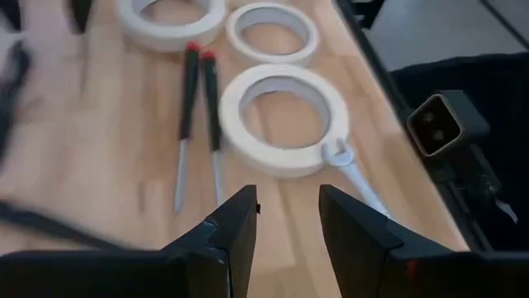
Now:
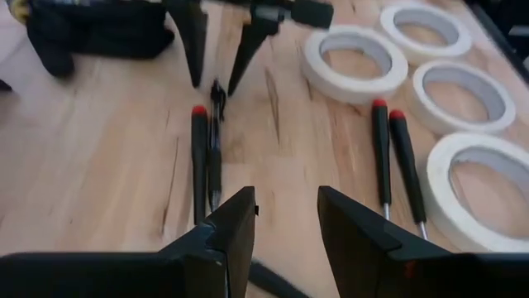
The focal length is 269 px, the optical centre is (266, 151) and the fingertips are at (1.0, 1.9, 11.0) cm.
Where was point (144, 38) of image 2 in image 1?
out of view
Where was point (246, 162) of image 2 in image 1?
[44, 120]
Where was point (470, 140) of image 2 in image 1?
[269, 70]
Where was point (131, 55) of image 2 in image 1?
out of view
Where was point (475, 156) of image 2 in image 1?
[273, 83]
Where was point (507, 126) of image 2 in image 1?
[308, 55]
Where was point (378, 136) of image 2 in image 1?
[188, 79]
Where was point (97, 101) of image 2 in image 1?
out of view
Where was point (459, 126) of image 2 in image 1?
[264, 59]
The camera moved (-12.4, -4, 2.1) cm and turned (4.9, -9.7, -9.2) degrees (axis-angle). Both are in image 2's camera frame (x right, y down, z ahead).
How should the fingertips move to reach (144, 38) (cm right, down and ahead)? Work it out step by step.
Same point in image 1: out of view, so can't triangulate
Depth ≈ 27.9 cm
Right of the camera ≈ -12.9 cm
Down from the camera ≈ -11.9 cm
Offset = (right, down, depth) - fingertips = (-12.9, -11.9, 27.9) - (1.0, 1.9, 11.0) = (-13.9, -13.8, 16.9) cm
Is that point where the fingertips would close? no
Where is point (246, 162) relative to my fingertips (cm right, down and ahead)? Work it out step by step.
Same point in image 1: (44, 120)
Lens distortion: small
Corrected for the turn = (44, 120) rotated by (-4.9, 9.7, 9.2) degrees = (118, 118)
Parallax in x = 118 - 246 = -128 px
Pixels from centre = 118 - 266 = -148 px
Depth = (focal length * move right - pixels from centre * move ahead) / parallax = (269 * (-12.4) - (-148) * 2.1) / (-128) = (-3335.6 - (-310.8)) / (-128) = -3024.8 / (-128) = 23.6 cm
Right of the camera = (x - centre x) * depth / focal length = (246 - 266) * 23.6 / 269 = -1.8 cm
Down from the camera = (y - centre y) * depth / focal length = (162 - 151) * 23.6 / 269 = 1.0 cm
Offset = (right, down, depth) - fingertips = (-1.8, 1.0, 23.6) - (1.0, 1.9, 11.0) = (-2.8, -0.9, 12.6) cm
Is that point where the fingertips would close? no
